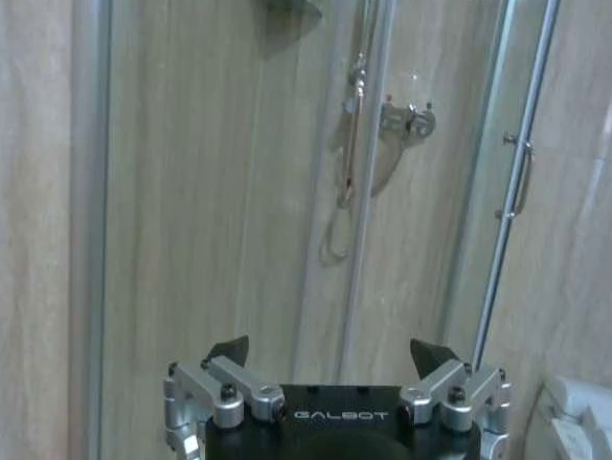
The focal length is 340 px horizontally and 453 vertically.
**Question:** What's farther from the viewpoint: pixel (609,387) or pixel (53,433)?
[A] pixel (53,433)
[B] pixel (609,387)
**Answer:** B

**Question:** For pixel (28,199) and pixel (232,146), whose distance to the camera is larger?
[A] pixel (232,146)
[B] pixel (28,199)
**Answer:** A

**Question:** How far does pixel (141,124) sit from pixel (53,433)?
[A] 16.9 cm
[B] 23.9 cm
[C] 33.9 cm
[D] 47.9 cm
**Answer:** C

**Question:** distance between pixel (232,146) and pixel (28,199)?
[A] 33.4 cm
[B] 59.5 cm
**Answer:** B

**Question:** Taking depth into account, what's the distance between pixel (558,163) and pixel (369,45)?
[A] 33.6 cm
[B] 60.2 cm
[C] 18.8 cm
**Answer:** B

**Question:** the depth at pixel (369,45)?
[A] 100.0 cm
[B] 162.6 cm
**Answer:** A

